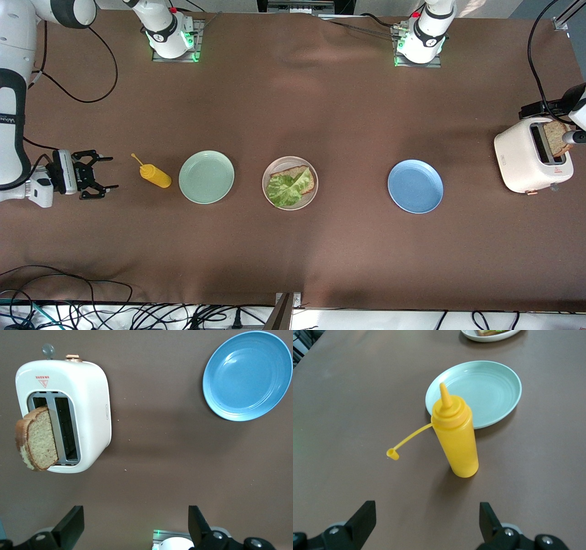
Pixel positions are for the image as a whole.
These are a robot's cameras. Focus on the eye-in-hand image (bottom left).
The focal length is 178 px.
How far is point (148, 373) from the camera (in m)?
0.444
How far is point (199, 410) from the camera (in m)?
0.469
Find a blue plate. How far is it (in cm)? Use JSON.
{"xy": [247, 375], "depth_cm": 42.5}
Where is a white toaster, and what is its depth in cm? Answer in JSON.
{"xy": [87, 398], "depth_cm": 33.0}
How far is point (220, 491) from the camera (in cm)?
55.7
